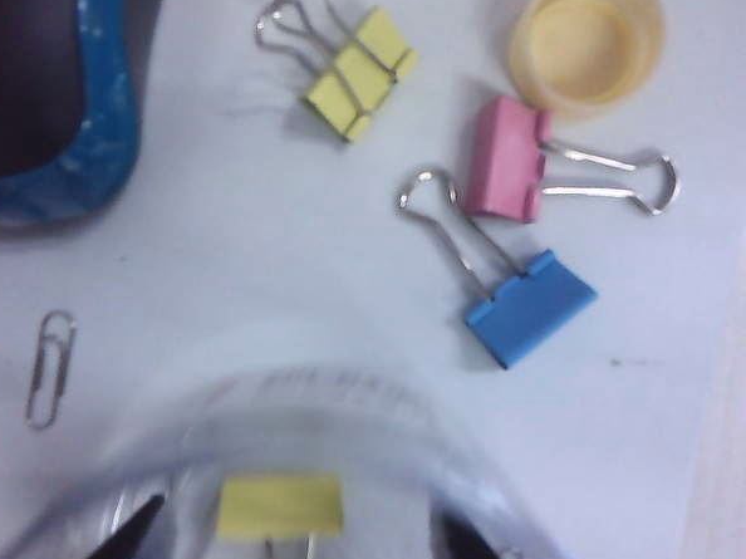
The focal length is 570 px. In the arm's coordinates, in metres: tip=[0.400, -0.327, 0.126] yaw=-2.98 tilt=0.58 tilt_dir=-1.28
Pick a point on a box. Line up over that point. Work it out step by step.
Box: pixel (320, 408)
Where the gripper would land: (328, 450)
Gap right in the picture ~ -0.002 m
Gap up in the picture ~ 0.010 m
Picture right, in the arm's axes = (cos(yaw), sin(yaw)) = (cos(-2.98), sin(-2.98)) = (-0.987, -0.161)
Picture up, in the arm's axes = (-sin(yaw), cos(yaw)) = (0.161, -0.987)
Move = gap right * picture right + gap up * picture up = -0.002 * (-0.987, -0.161) + 0.010 * (0.161, -0.987) = (0.004, -0.010) m
Goal = tip + move = (0.400, -0.327) + (0.004, -0.010) = (0.404, -0.337) m
Length of the move = sqrt(0.004**2 + (-0.010)**2) = 0.011 m
Already lined up (within 0.02 m)? 0.011 < 0.02, so yes
